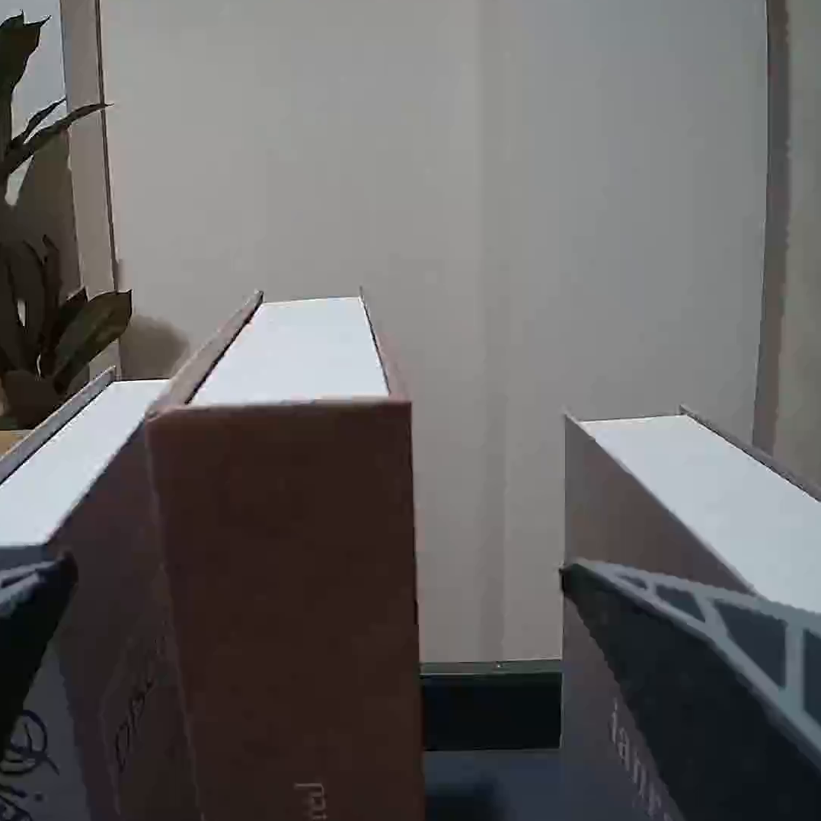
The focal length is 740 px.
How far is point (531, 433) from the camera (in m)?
1.423
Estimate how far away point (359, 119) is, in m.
1.503
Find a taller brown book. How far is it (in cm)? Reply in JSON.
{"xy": [280, 434], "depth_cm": 11.2}
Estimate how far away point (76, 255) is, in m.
1.382
